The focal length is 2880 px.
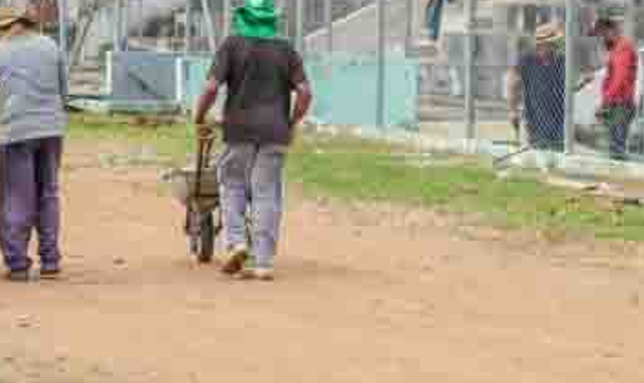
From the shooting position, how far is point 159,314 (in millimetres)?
16271

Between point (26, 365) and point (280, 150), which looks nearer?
point (26, 365)

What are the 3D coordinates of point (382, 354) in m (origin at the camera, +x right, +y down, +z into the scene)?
(0.31, 0.83, 14.72)

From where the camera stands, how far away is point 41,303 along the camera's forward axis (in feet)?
55.0

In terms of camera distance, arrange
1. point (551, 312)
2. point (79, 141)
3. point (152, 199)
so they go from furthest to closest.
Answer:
point (79, 141) → point (152, 199) → point (551, 312)

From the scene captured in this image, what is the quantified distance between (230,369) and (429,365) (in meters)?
1.01

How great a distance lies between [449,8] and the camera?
36.6 m

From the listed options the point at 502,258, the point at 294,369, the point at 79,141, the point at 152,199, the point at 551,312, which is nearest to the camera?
the point at 294,369

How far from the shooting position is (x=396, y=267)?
63.2ft

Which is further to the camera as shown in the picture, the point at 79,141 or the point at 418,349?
the point at 79,141

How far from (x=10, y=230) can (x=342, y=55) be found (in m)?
15.6

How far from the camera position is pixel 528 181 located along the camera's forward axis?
86.5 ft

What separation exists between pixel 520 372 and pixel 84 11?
86.1 feet

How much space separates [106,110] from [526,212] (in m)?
12.4

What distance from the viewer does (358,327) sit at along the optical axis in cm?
1586

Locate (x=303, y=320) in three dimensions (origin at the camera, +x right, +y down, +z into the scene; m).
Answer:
(-0.10, 0.72, 16.15)

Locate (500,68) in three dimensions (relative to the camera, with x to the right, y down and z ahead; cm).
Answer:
(210, -145, 3392)

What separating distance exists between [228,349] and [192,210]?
4319 mm

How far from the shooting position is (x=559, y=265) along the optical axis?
1976 centimetres

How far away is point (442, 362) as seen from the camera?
47.6 ft

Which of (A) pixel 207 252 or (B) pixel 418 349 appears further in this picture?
(A) pixel 207 252

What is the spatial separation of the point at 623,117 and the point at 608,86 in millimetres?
332

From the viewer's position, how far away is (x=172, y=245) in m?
20.3
